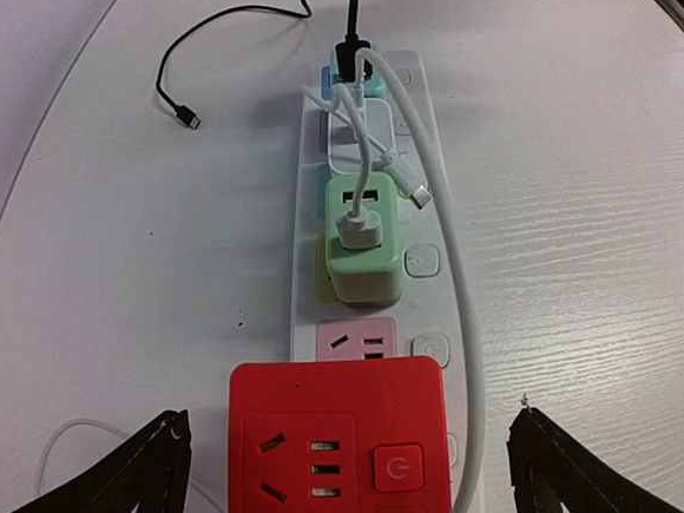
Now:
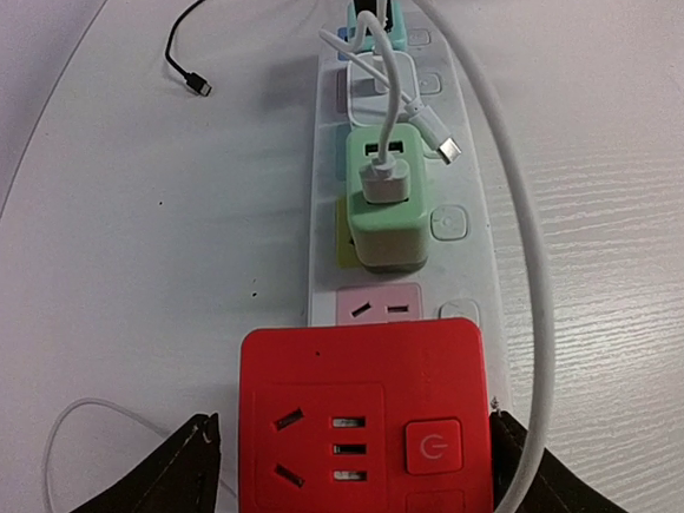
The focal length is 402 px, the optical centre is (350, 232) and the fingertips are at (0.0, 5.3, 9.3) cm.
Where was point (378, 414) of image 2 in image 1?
[350, 439]
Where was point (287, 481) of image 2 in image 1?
[271, 497]
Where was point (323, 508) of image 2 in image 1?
out of view
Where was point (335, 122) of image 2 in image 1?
[317, 162]
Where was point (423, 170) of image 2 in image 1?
[396, 217]
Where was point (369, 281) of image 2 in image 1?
[347, 315]
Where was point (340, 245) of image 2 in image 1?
[320, 281]
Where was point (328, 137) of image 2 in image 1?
[310, 177]
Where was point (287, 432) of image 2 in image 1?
[270, 454]
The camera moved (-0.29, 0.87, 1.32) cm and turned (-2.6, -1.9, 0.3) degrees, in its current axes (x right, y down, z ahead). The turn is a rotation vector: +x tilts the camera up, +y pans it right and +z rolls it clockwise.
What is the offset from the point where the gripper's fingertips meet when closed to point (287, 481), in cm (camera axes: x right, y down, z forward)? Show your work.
Same point in image 1: (271, 497)
Lens distortion: too large to triangulate
Depth by eye ~ 7.9 cm
Right of the camera ~ -1.5 cm
Down from the camera ~ 5.7 cm
From the fingertips = (right, down, depth) - fingertips = (-1.5, 5.7, 7.9) - (0.0, 5.3, 9.3) = (-1.5, 0.4, -1.4) cm
Between the fingers? yes
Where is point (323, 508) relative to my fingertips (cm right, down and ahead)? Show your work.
Same point in image 1: out of view, so can't triangulate
Depth by eye ~ 7.5 cm
Right of the camera ~ -0.6 cm
Down from the camera ~ 6.2 cm
From the fingertips = (right, down, depth) - fingertips = (-0.6, 6.2, 7.5) - (0.0, 5.3, 9.3) = (-0.6, 0.9, -1.8) cm
Between the fingers? yes
